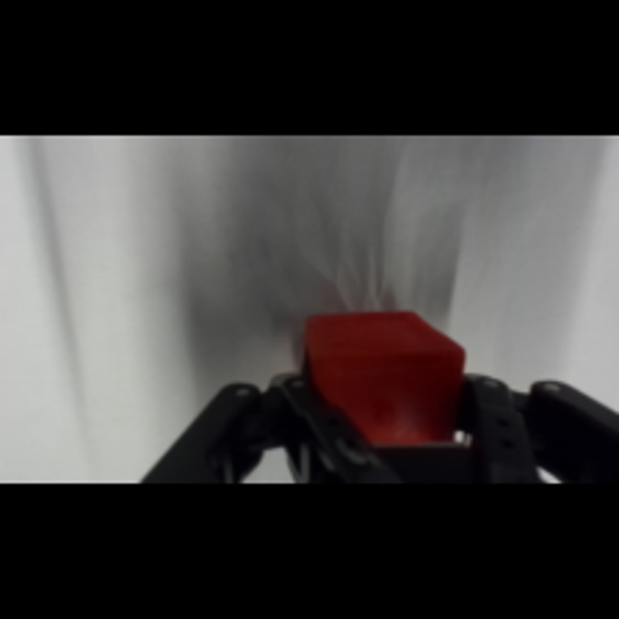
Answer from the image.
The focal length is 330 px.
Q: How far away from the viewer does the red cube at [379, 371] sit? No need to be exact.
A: about 115 millimeters
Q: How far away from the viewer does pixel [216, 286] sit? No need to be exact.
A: about 175 millimeters
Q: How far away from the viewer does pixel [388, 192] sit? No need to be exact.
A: about 171 millimeters
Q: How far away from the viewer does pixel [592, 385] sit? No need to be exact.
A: about 212 millimeters
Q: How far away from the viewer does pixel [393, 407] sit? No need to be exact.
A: about 119 millimeters
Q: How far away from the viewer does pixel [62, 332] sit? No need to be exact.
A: about 175 millimeters
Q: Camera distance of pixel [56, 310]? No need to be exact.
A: about 172 millimeters
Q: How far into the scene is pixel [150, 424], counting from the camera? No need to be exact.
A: about 192 millimeters
